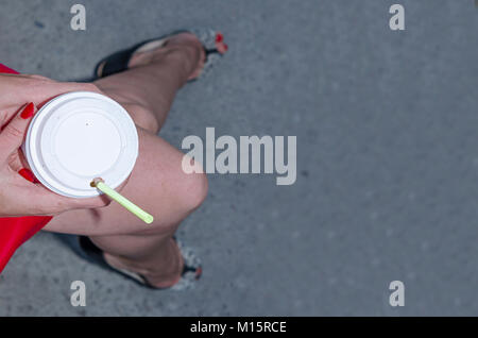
Input: Is the white paper cup at less than 90 cm from the camera?
Output: yes
Input: From where this photo was taken, how far away is the green drinking straw? In cm, please. No need to be exact.
Output: The green drinking straw is at a depth of 58 cm.
Input: how far away is the black sandal near (x=140, y=280) from the green drinking straw near (x=122, y=201)
In cm, please. No need to be exact.
Output: The green drinking straw near (x=122, y=201) and the black sandal near (x=140, y=280) sit about 43 cm from each other.
Input: I want to know how far the black sandal near (x=140, y=280) is from the camera. In cm, please. No need to be exact.
Output: The range from the camera to the black sandal near (x=140, y=280) is 99 cm.
Input: What's the distance to the surface at (x=36, y=22) from the camera position? In cm, please. No need to be exact.
Output: The surface at (x=36, y=22) sits 102 cm from the camera.
Input: Along the viewing direction, how far away is the surface at (x=421, y=5)? In cm, please. No need to be exact.
Output: The range from the camera to the surface at (x=421, y=5) is 108 cm.
